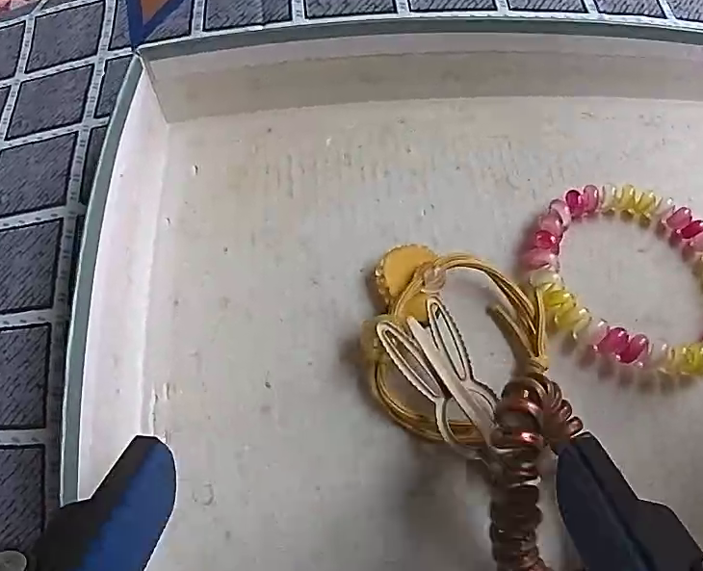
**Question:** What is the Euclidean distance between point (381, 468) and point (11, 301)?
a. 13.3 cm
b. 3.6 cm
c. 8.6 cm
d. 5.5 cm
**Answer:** a

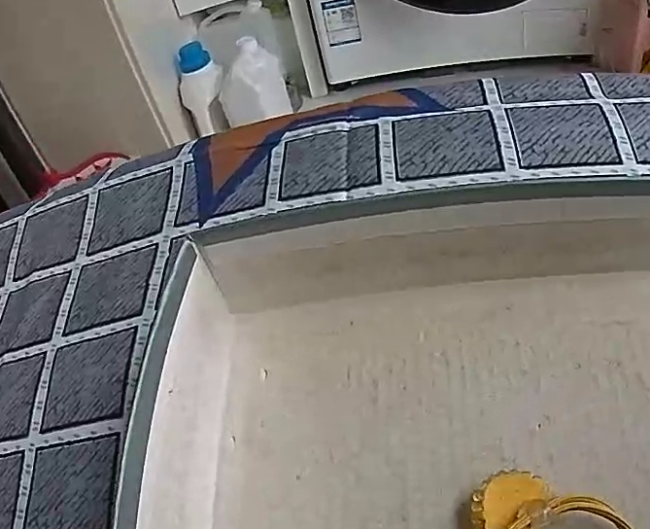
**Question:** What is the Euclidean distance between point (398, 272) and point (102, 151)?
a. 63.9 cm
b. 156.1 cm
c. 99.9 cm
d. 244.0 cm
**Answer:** c

